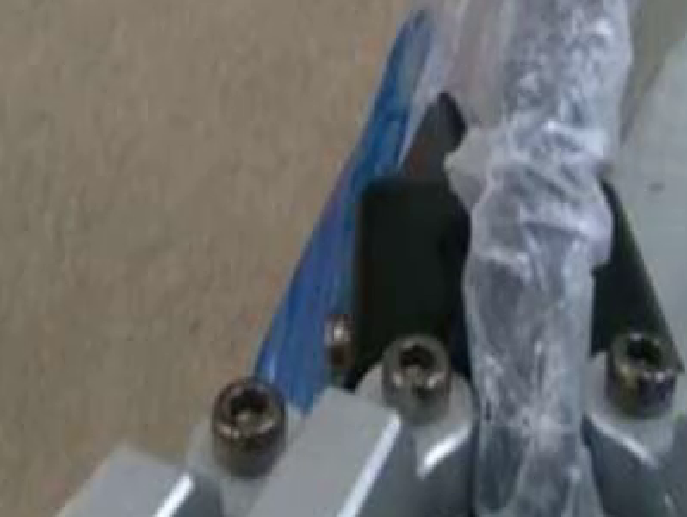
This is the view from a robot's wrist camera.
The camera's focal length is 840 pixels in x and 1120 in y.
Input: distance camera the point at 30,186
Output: It's roughly 461 mm from the lens.
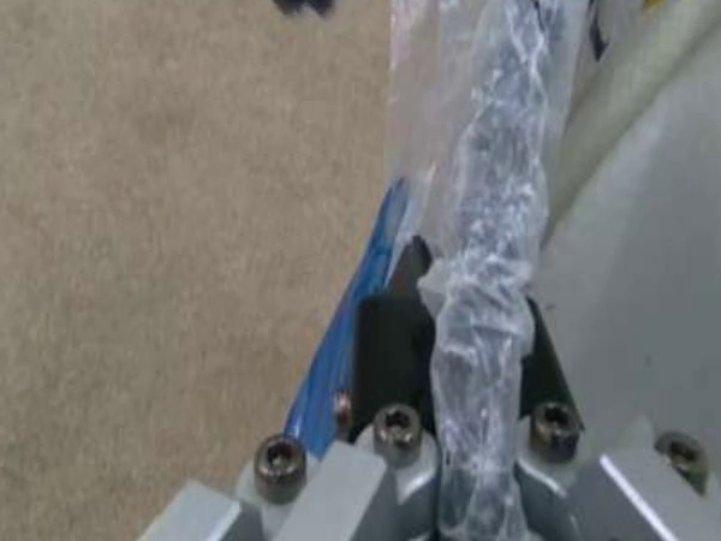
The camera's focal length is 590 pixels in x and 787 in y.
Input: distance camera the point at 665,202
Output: It's roughly 157 mm from the lens.
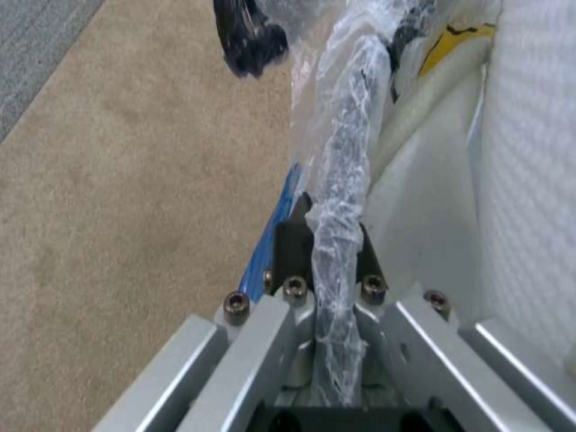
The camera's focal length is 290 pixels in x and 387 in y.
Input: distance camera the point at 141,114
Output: It's roughly 537 mm from the lens.
